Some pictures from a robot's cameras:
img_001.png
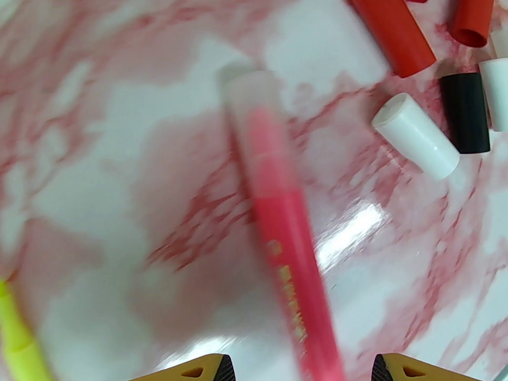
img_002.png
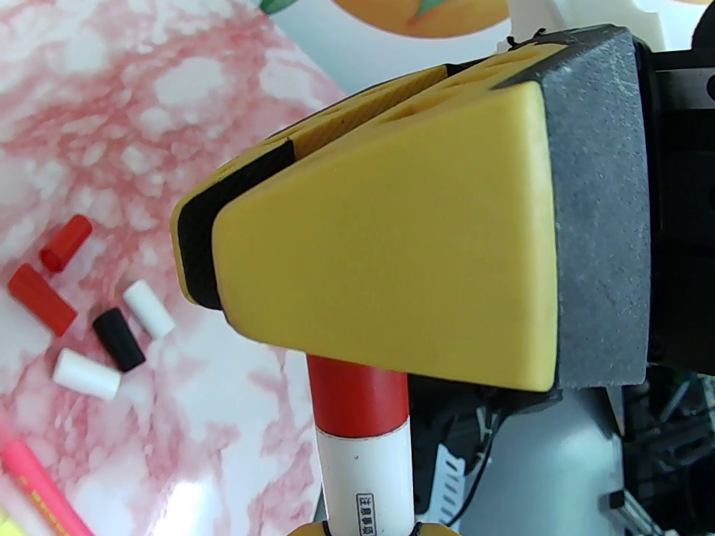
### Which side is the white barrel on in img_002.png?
left

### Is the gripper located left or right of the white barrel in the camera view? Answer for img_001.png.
left

